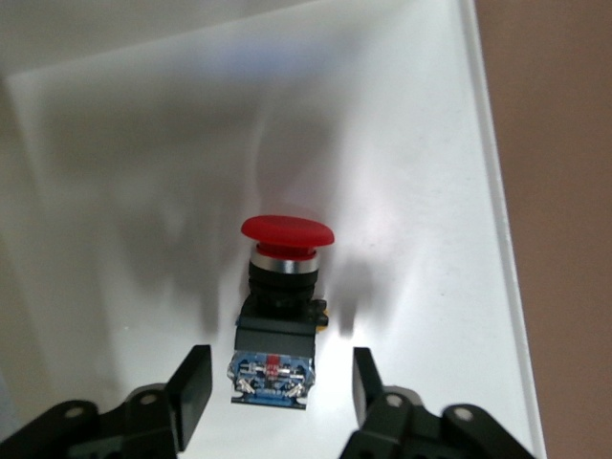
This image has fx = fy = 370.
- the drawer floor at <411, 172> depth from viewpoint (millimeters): 174
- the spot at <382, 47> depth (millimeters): 167
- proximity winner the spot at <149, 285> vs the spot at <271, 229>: spot at <271, 229>
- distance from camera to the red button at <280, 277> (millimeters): 154
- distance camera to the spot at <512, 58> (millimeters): 168
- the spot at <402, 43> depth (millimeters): 167
